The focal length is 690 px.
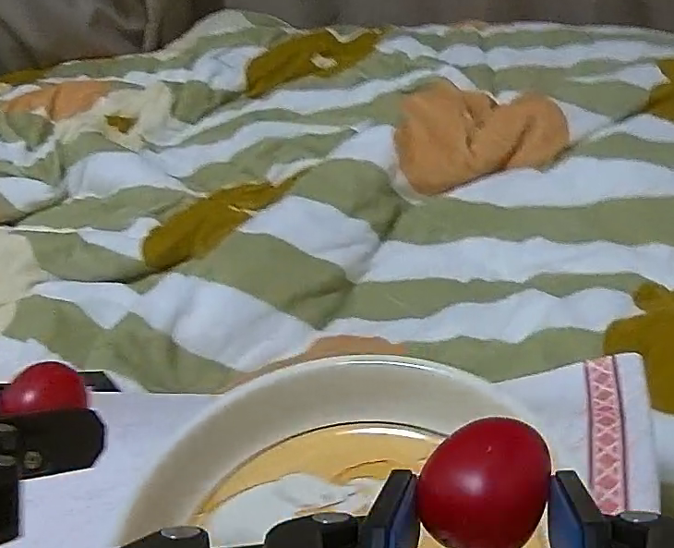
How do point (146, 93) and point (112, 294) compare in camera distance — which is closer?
point (112, 294)

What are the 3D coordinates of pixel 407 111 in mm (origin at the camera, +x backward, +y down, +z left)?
(-842, -202, -83)

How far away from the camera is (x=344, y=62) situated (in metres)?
1.136

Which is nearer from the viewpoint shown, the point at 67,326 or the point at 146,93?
the point at 67,326

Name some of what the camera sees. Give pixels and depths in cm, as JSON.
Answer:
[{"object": "plate", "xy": [192, 444], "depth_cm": 30.5}]

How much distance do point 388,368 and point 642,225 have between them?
46.4 centimetres

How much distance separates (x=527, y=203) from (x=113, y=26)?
3.440 feet

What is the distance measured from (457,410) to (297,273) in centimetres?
39.9

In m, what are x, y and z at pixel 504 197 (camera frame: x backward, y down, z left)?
(-0.763, -0.088, -0.187)

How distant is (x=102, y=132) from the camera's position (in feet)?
3.375

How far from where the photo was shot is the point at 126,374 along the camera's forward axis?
61.0cm

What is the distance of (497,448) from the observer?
13.1cm

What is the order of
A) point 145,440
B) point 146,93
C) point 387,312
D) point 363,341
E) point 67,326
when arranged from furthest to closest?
point 146,93 → point 67,326 → point 387,312 → point 363,341 → point 145,440

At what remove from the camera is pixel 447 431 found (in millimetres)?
300

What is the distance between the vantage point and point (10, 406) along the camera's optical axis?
20.2 cm

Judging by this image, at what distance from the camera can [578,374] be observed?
13.38 inches

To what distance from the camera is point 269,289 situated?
0.661 metres

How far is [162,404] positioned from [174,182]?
54.9 cm
